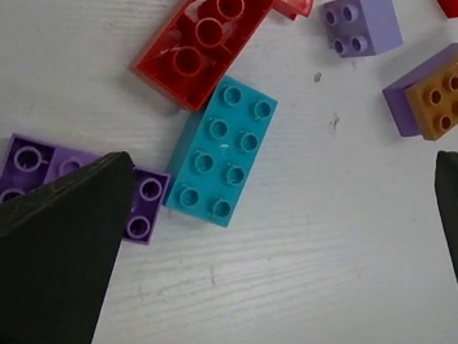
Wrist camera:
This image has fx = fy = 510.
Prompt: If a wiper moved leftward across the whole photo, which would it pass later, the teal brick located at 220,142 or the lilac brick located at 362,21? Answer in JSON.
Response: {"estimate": "the teal brick"}

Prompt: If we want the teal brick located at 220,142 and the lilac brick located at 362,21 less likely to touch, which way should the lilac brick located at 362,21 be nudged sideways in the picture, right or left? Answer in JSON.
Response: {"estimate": "right"}

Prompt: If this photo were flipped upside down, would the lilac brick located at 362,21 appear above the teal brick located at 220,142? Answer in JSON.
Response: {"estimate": "no"}

